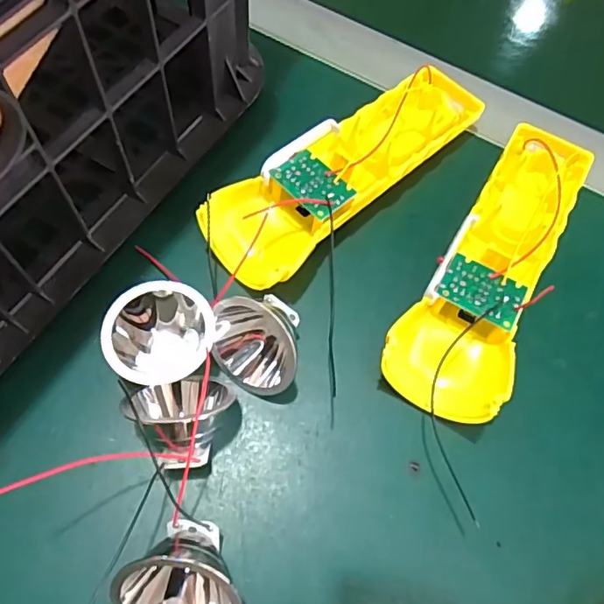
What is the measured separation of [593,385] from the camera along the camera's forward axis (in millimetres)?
251

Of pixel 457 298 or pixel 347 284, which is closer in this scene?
pixel 457 298

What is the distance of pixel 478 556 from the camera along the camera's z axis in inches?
8.58

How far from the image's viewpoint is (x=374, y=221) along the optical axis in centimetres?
28.1

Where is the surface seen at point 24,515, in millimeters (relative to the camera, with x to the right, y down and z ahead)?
(-110, 85, 216)

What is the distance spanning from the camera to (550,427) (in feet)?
0.794

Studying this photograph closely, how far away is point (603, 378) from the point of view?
0.252 metres

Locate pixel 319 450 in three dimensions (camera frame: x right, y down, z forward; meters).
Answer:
(0.007, 0.064, 0.233)

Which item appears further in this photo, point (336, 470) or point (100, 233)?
point (100, 233)

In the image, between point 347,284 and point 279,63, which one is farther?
point 279,63

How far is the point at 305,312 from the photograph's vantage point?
258mm

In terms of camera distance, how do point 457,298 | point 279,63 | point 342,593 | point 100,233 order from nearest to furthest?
1. point 342,593
2. point 457,298
3. point 100,233
4. point 279,63

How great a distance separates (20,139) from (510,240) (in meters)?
0.214

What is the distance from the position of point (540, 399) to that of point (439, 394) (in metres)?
0.051

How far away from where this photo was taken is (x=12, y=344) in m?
0.235

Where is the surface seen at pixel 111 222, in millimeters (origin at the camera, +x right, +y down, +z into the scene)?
(-92, -38, 262)

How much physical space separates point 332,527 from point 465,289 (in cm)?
11.5

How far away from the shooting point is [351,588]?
211 mm

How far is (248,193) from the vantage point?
26.1 centimetres

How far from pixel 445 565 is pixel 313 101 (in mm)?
251

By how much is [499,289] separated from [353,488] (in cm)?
10.6

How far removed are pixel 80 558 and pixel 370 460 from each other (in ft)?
0.401

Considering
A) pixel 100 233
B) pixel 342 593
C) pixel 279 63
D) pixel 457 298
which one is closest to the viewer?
pixel 342 593
